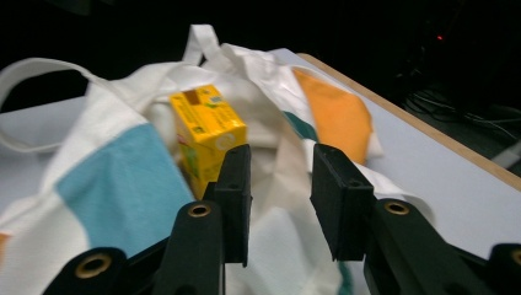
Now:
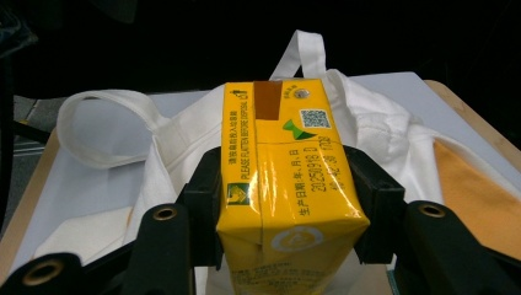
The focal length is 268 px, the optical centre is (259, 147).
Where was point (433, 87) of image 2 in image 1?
[303, 57]
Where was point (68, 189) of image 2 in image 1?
out of view
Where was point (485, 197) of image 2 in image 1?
[329, 95]
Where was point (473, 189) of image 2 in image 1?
[322, 93]
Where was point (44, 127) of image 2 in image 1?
out of view
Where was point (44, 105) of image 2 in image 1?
out of view
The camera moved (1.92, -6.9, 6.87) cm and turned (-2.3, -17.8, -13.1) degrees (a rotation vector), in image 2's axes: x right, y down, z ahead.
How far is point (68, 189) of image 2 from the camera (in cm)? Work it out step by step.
Same point in image 1: out of view, so can't triangulate
Estimated depth ≈ 26.6 cm
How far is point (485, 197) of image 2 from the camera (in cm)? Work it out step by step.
Same point in image 1: (329, 95)
Lens distortion: small
Corrected for the turn = (329, 95) rotated by (2.3, 17.8, 13.1) degrees = (444, 105)
Parallax in y = 105 − 197 = -92 px
Pixels from centre = 105 − 147 = -42 px
Depth = (focal length × move down − pixels from centre × move ahead) ÷ parallax = (268 × (-6.9) − (-42) × 6.87) ÷ (-92) = (-1849.2 − (-288.54)) ÷ (-92) = -1560.66 ÷ (-92) = 17.0 cm
